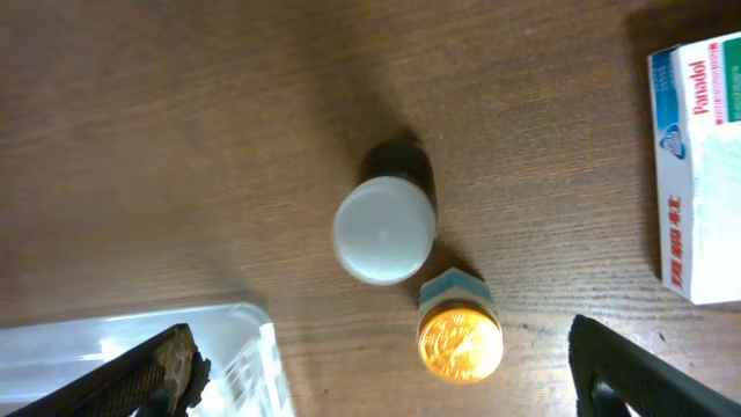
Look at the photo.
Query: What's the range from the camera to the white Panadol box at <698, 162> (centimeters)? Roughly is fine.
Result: Approximately 17 centimeters
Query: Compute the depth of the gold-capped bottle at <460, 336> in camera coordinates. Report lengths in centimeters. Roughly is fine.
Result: Approximately 18 centimeters
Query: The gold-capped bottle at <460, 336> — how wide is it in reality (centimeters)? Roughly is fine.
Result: Approximately 4 centimeters
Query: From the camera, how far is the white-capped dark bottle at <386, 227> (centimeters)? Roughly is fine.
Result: Approximately 11 centimeters
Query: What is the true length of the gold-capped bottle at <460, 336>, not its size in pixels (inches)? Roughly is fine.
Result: Approximately 2 inches
